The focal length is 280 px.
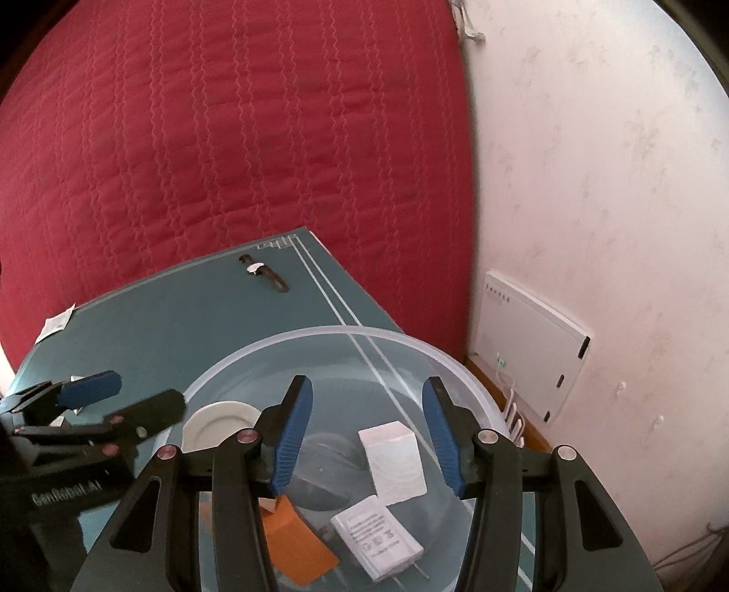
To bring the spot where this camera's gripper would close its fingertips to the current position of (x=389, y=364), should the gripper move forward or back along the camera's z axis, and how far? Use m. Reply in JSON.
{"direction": "forward", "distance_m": 0.089}

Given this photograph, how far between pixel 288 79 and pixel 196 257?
44.0 centimetres

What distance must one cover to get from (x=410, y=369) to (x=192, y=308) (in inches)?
12.52

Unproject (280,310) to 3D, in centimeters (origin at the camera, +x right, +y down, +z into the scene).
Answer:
(-10.0, 0.3, 32.1)

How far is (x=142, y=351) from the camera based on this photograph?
27.0 cm

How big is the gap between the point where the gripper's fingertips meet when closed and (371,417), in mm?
76

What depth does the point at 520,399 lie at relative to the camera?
771mm

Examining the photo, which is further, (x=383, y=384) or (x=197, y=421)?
(x=383, y=384)

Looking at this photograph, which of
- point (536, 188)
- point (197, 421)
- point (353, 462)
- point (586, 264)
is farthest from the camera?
point (536, 188)

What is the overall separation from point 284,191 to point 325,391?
1.577ft

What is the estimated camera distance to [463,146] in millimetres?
644

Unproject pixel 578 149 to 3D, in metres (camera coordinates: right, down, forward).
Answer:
(0.444, -0.331, 0.386)

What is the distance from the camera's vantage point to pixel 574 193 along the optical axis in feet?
1.450

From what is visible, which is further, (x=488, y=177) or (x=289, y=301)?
(x=488, y=177)

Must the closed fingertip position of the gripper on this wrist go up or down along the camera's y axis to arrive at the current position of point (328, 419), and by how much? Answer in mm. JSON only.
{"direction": "down", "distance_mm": 44}

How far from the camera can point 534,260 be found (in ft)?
2.048

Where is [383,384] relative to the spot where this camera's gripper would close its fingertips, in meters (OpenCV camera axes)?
(0.013, 0.024, 0.087)

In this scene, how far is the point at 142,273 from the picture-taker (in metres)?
0.487

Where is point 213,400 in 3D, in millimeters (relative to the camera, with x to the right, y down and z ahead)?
(-115, 70, 183)

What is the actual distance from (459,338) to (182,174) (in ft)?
3.218

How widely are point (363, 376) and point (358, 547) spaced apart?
13.9 centimetres

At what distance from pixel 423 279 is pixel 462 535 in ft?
2.355

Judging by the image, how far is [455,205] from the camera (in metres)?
0.721

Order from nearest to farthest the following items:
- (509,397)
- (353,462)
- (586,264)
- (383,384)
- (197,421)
(197,421) < (353,462) < (383,384) < (586,264) < (509,397)

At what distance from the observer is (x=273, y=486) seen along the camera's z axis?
0.060 m

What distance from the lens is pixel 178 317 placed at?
0.331 meters
